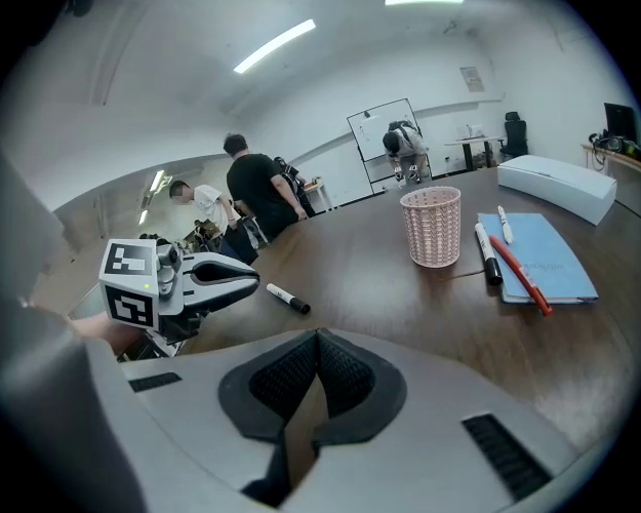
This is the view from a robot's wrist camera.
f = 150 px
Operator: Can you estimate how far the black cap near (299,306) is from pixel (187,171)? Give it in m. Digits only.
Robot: 3.99
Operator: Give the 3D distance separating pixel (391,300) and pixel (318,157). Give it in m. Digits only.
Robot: 3.56
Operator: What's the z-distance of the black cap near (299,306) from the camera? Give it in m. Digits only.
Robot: 0.25
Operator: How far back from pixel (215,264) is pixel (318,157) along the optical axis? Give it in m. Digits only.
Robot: 2.79
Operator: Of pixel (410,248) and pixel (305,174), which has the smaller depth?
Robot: pixel (410,248)
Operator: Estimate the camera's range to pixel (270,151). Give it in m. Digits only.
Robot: 3.12
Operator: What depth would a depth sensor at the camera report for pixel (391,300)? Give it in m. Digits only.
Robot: 0.20
